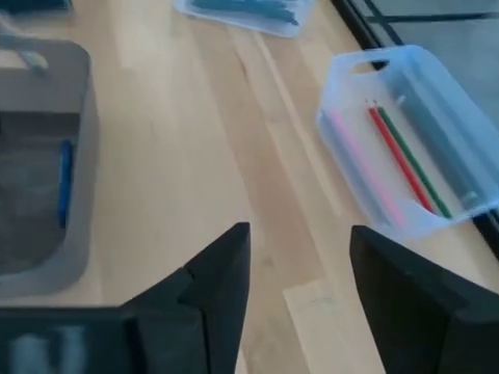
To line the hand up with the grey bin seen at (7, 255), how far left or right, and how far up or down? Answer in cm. 21 left; 9 down
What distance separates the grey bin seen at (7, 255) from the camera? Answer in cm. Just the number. 26
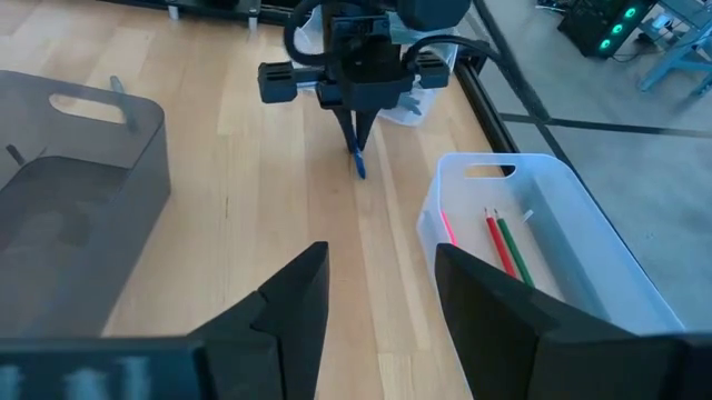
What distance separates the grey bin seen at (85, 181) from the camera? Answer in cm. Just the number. 32
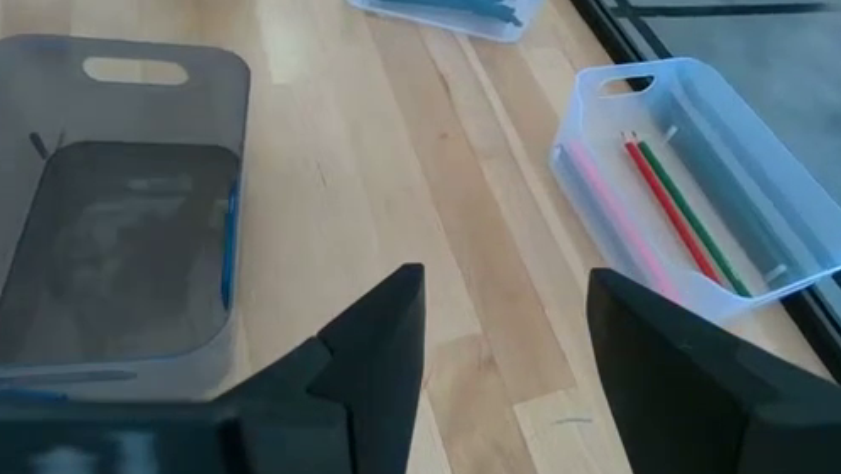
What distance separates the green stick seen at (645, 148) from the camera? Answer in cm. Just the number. 47
